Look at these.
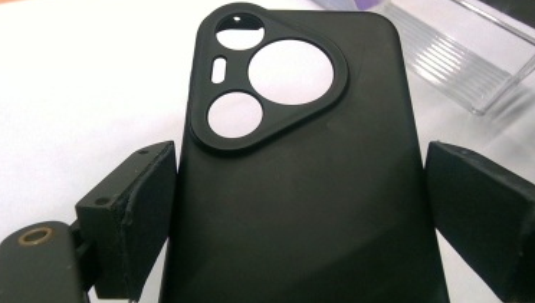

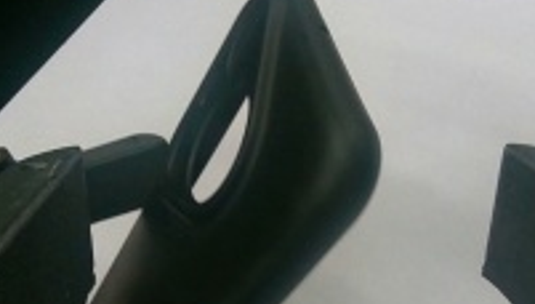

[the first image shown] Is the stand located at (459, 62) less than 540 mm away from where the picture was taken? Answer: Yes.
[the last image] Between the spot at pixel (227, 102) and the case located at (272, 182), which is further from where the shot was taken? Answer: The spot at pixel (227, 102).
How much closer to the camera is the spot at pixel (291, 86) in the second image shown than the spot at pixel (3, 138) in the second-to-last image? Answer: 92 mm.
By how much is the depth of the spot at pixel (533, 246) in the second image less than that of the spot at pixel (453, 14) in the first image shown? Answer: 299 mm.
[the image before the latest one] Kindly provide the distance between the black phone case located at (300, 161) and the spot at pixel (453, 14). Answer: 416 mm.
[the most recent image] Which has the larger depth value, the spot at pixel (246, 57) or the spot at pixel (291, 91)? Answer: The spot at pixel (246, 57).
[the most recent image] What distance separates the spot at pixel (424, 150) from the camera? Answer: 264 mm.
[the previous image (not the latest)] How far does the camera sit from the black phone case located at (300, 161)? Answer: 86 mm.
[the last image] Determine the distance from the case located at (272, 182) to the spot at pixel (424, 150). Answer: 174 mm.
